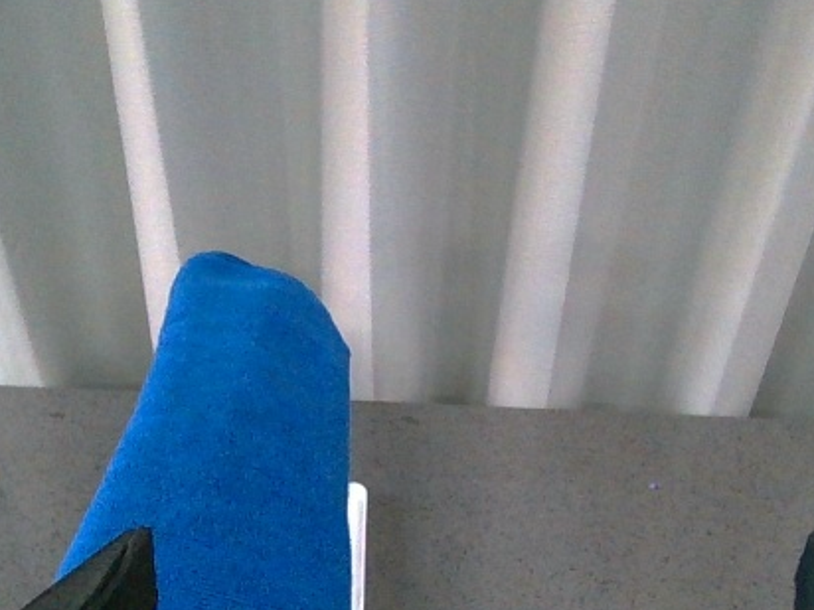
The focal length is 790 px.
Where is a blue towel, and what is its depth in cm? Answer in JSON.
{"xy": [230, 458], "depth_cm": 31.1}
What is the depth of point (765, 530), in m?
0.55
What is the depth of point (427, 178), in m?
0.58
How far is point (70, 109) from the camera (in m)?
0.58
